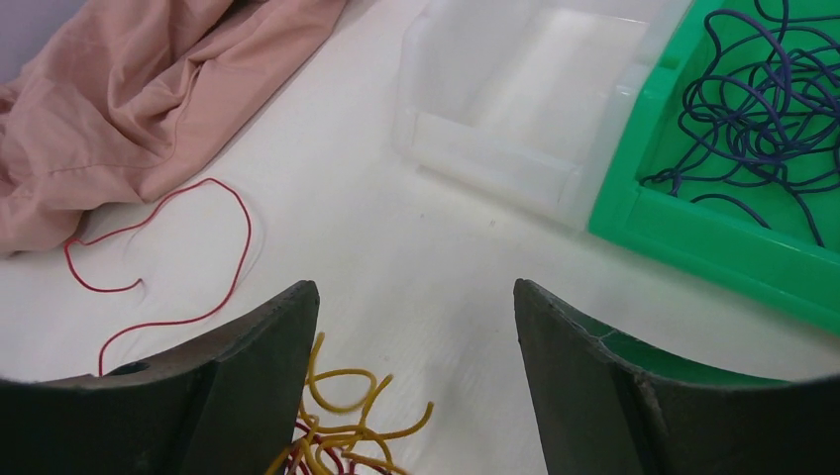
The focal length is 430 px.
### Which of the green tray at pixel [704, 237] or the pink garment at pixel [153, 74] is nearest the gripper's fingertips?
green tray

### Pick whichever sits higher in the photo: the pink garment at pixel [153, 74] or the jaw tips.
the pink garment at pixel [153, 74]

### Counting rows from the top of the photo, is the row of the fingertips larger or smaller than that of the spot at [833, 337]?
smaller

